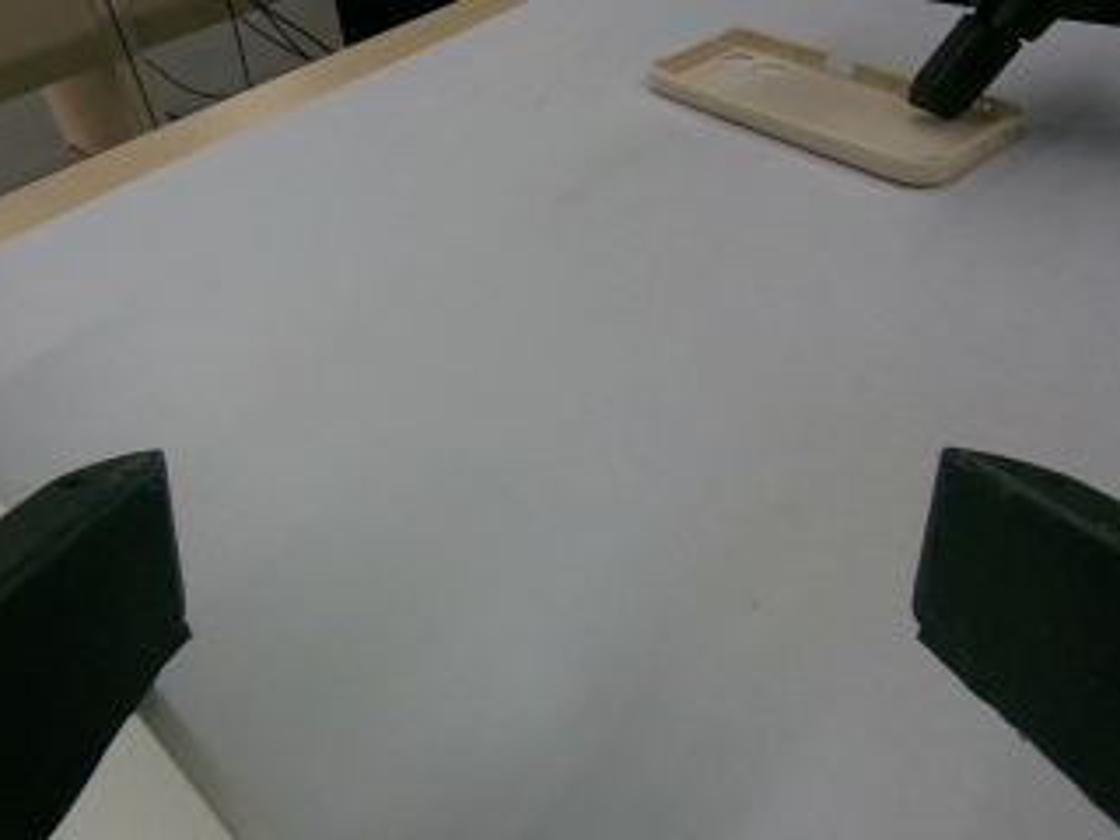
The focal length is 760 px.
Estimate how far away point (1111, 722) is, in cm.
6.9
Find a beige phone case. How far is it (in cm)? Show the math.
Pixel: (750, 78)
Edges: (662, 59), (992, 153)
Apparent size = sqrt((992 - 662)^2 + (153 - 59)^2) = 343 px
True size ≈ 17.6 cm
Distance from the camera = focal length * true size / apparent size = 760 * 17.6 / 343 = 39.0 cm
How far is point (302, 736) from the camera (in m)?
0.18
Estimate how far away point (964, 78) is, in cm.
33.9
